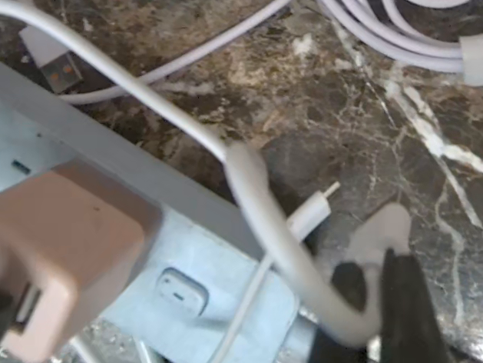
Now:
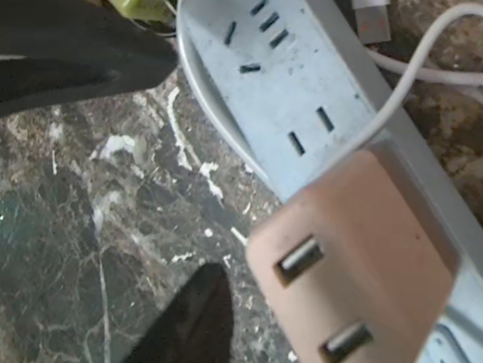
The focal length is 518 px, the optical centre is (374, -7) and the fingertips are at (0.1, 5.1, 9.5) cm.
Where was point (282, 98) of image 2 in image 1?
out of view
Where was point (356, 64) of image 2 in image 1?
[37, 111]
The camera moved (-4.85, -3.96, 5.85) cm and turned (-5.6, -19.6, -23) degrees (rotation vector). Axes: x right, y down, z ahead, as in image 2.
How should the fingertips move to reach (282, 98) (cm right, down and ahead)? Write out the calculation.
In image 1: out of view, so can't triangulate
Estimated depth ≈ 16.7 cm
Right of the camera ≈ -3.0 cm
Down from the camera ≈ 3.2 cm
From the fingertips = (right, down, depth) - fingertips = (-3.0, 3.2, 16.7) - (0.1, 5.1, 9.5) = (-3.1, -1.9, 7.2) cm
If I closed now, would that point be between the fingertips? no
